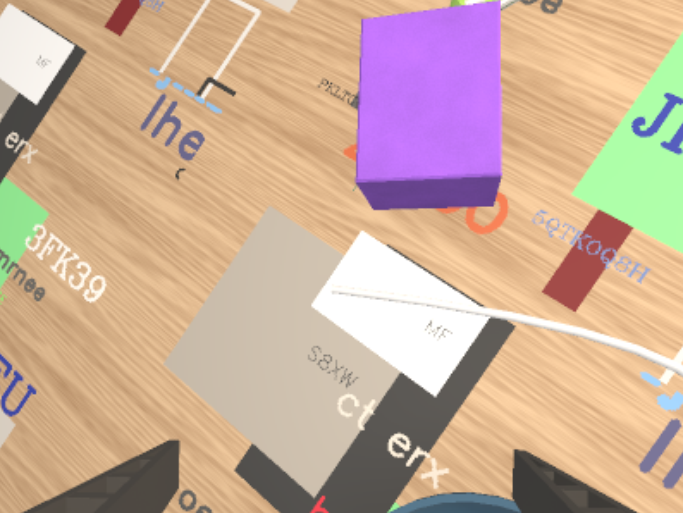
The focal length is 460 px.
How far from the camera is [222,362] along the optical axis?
25.2 centimetres

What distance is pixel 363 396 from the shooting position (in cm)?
23.0

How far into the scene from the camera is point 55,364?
0.916 feet

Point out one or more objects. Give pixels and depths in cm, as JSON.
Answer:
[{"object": "block", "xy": [430, 109], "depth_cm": 19.9}]

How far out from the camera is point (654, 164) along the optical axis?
217mm

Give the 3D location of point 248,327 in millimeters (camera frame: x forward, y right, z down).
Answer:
(252, -52, 41)

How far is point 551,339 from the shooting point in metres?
0.214

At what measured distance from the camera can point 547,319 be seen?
8.50 inches

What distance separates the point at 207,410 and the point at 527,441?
0.165m

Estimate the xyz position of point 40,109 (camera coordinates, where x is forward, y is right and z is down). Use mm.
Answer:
(319, -209, -101)

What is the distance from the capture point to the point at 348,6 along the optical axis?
0.894 feet

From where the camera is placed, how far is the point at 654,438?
19.7 cm

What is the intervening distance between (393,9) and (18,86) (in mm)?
268
